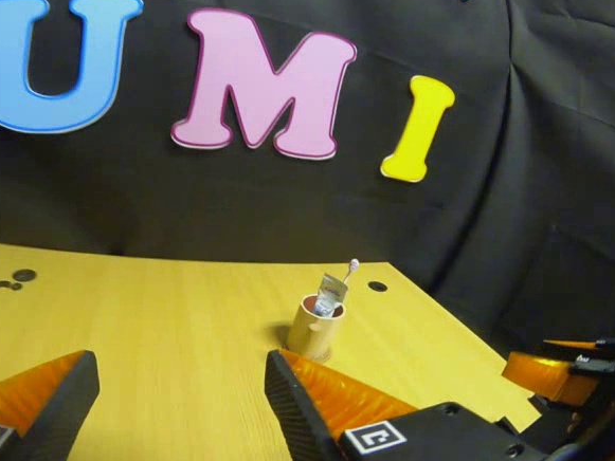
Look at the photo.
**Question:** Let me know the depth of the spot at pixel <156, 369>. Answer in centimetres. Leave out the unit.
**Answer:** 41.6

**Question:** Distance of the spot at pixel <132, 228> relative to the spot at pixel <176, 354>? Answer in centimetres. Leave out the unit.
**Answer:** 34.3

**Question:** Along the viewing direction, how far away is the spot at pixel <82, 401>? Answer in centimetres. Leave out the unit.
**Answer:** 9.7

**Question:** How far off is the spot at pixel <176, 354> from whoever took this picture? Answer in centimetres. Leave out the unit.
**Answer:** 45.9

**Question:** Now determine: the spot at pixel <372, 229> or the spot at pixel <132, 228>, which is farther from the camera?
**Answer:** spot at pixel <372, 229>

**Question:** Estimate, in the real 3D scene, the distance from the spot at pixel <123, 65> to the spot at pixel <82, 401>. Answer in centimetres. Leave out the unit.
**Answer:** 58.6

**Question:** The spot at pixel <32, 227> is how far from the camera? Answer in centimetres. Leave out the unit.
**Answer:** 55.0

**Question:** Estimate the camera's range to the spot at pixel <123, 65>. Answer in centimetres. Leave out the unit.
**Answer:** 45.4

